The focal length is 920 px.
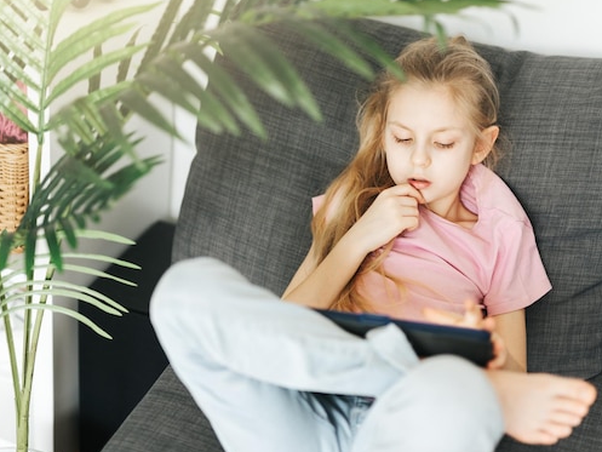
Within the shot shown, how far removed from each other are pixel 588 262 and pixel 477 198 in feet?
0.72

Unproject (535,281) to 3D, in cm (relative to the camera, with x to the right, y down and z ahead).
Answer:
(38, 9, 150)

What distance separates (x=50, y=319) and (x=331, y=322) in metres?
0.72

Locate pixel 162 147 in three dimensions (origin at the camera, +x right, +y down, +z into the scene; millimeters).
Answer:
(-302, -172, 2014)

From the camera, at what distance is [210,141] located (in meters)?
1.62

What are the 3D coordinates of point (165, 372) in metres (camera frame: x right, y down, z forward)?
(-0.24, 0.26, 1.63)

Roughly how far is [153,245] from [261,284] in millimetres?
459

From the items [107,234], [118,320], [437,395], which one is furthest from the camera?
[118,320]

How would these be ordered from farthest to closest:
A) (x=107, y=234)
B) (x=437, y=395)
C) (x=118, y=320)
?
(x=118, y=320), (x=107, y=234), (x=437, y=395)

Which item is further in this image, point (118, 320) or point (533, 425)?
point (118, 320)

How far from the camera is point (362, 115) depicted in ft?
5.14

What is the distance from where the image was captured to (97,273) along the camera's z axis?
139cm

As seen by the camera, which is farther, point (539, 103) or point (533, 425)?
point (539, 103)

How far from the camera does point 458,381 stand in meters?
1.05

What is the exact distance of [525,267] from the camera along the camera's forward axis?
4.91 feet

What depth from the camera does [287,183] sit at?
63.1 inches

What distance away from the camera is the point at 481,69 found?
4.87ft

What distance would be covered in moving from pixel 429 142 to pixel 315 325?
0.46 metres

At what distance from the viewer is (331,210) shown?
155 cm

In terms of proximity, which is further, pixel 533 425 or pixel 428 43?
pixel 428 43

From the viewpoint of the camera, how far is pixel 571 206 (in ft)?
5.00

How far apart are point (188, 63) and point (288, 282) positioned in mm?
622

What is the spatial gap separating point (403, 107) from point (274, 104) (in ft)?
0.85
